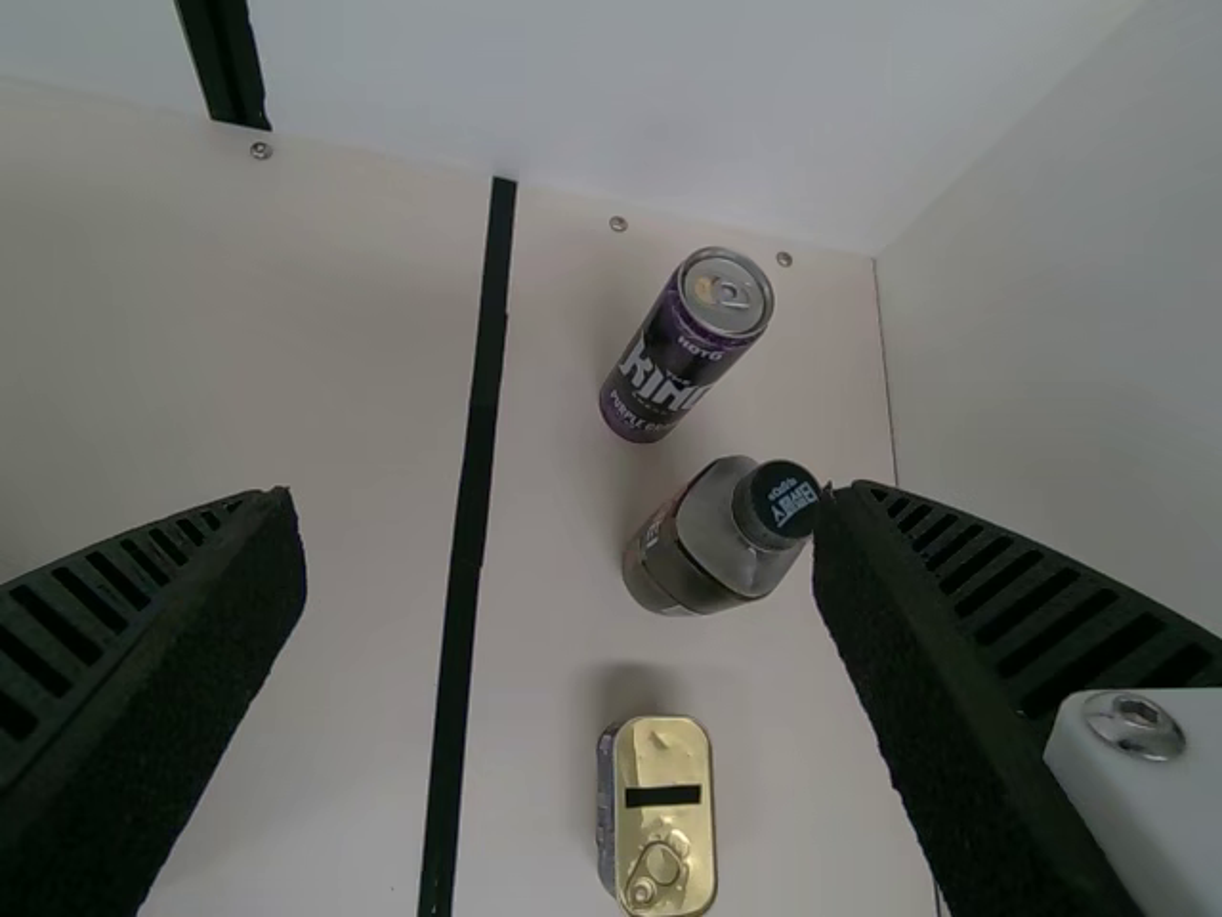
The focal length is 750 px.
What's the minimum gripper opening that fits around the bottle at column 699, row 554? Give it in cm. Best guess: 6.6 centimetres.
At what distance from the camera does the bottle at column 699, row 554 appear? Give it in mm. Estimated at 373 millimetres.
